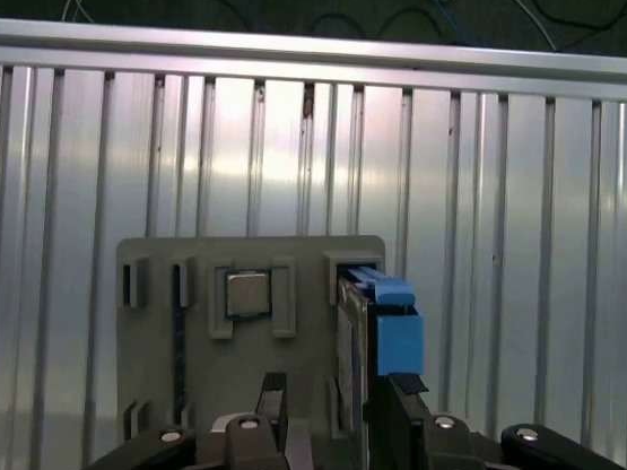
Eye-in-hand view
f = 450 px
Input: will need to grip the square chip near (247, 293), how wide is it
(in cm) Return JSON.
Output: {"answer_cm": 3.2}
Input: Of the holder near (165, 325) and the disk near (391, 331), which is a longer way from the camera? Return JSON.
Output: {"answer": "holder"}
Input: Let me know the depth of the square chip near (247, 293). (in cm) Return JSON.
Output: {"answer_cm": 33.6}
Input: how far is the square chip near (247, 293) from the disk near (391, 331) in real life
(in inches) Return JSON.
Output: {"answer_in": 6.3}
